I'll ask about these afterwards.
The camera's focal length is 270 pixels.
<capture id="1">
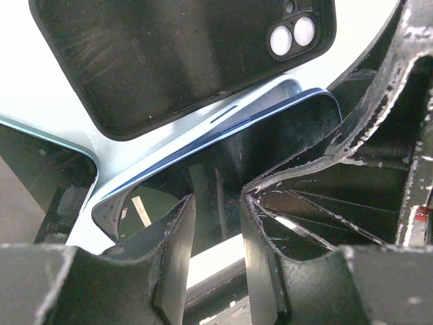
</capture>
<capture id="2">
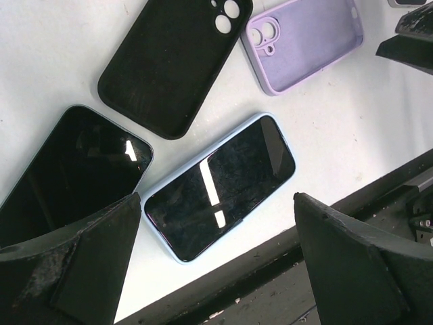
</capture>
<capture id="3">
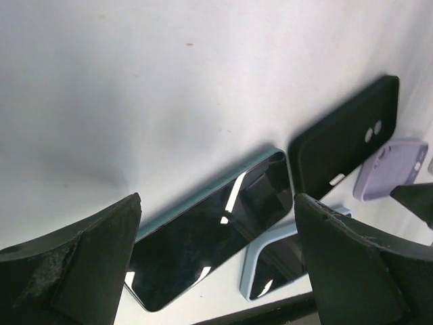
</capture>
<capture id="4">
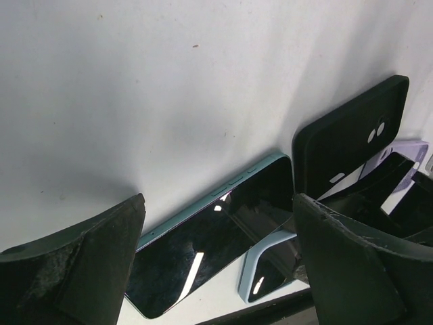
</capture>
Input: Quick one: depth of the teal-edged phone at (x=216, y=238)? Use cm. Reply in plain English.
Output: Looks like 19.1 centimetres.
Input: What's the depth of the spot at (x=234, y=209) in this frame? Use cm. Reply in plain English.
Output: That's 18.8 centimetres.
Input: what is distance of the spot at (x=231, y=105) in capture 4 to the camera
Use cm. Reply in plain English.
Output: 16.1 centimetres.
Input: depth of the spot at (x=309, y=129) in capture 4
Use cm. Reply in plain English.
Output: That's 20.9 centimetres.
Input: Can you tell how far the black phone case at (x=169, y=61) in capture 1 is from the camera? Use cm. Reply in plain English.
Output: It's roughly 13.8 centimetres from the lens.
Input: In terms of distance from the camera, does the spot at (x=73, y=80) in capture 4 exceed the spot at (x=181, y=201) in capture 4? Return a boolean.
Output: false
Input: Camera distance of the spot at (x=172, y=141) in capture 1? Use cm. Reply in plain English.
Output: About 15.6 centimetres.
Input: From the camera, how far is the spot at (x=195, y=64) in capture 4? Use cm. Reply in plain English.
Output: It's 13.7 centimetres away.
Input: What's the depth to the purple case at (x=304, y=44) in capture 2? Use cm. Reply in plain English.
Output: 27.8 centimetres from the camera.
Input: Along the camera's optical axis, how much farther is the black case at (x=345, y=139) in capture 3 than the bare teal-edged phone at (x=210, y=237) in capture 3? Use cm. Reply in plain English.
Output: The black case at (x=345, y=139) in capture 3 is 6.1 centimetres farther back.
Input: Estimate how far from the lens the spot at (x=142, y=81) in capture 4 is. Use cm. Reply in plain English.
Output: Roughly 12.6 centimetres.
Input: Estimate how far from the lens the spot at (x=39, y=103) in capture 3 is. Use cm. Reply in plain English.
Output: Roughly 11.7 centimetres.
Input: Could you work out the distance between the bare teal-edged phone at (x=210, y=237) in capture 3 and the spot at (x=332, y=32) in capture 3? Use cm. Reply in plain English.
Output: roughly 18.2 centimetres
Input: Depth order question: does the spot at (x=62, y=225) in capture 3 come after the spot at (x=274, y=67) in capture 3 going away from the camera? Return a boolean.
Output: false
